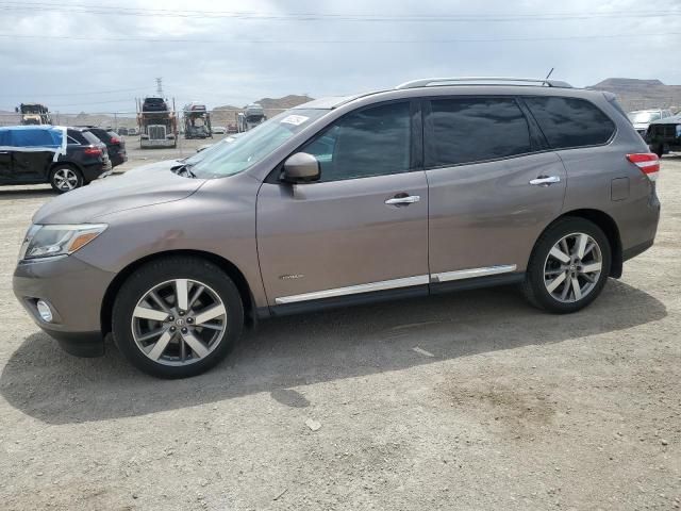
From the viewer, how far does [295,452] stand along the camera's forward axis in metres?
2.83

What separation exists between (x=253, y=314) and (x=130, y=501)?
4.88ft

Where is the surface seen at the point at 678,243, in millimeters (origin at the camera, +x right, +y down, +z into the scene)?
(4071, -147, 6852)

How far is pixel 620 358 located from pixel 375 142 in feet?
7.28

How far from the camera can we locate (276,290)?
3740 mm

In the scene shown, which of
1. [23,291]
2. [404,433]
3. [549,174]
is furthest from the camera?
[549,174]

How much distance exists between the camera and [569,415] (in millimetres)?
3119

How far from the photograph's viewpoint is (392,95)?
4.10 m

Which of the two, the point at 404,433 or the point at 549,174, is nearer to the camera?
the point at 404,433

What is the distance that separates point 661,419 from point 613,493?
0.79 meters

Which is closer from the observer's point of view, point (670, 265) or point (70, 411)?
point (70, 411)

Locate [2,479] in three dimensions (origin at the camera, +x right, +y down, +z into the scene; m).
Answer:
(-1.59, 1.05, 2.67)

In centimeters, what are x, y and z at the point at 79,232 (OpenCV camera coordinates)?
(-156, -14, 340)

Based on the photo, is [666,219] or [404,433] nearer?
[404,433]

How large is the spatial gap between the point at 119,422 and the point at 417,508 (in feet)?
5.66

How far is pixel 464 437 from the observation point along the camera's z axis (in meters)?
2.93

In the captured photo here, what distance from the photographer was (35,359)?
13.0 feet

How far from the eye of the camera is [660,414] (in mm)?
3117

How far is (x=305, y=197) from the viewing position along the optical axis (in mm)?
3717

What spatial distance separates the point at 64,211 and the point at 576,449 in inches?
128

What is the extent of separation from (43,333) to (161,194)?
172 cm

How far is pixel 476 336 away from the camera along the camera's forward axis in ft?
13.8

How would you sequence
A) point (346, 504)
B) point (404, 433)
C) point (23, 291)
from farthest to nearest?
point (23, 291)
point (404, 433)
point (346, 504)
